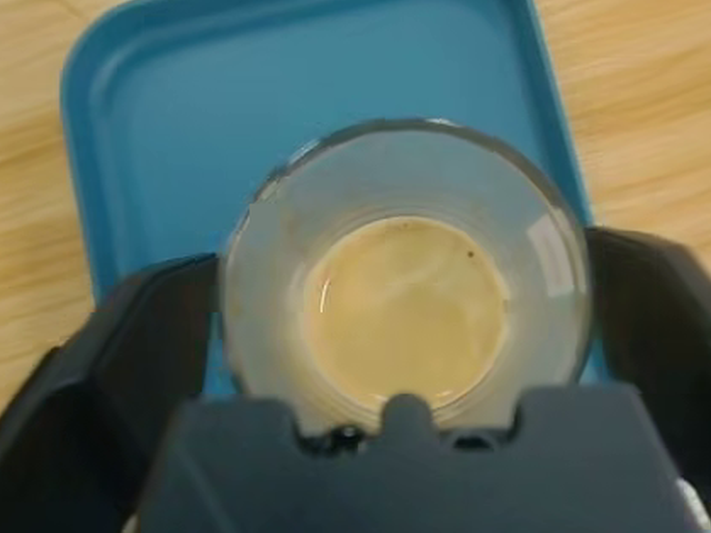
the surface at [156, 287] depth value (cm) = 9.7
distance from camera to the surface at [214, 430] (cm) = 5.6
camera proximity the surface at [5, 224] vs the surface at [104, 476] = surface at [104, 476]
